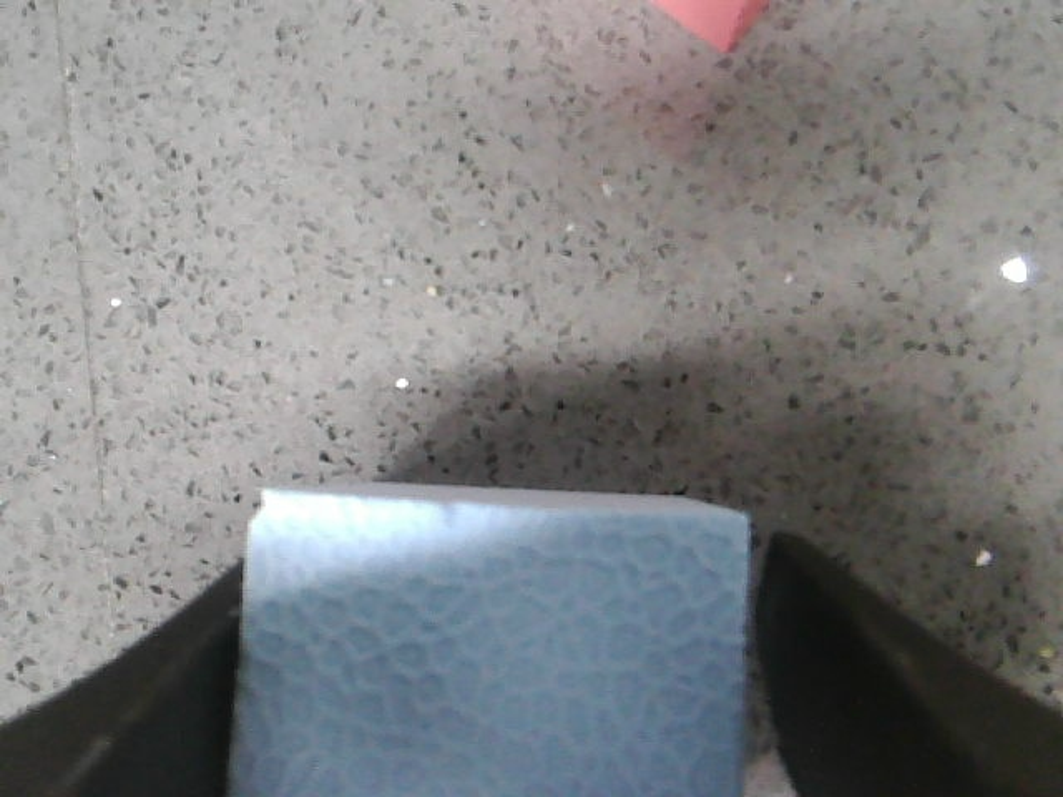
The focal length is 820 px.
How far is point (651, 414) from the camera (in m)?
0.158
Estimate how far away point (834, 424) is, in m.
0.156
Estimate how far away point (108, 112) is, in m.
0.169
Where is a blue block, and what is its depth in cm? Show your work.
Position in the image: (462, 643)
Endpoints: (243, 640), (743, 640)
Apparent size = 743 - 243 = 500 px
True size ~ 5.7 cm
Distance from the camera = focal length * true size / apparent size = 820 * 5.7 / 500 = 9.3 cm
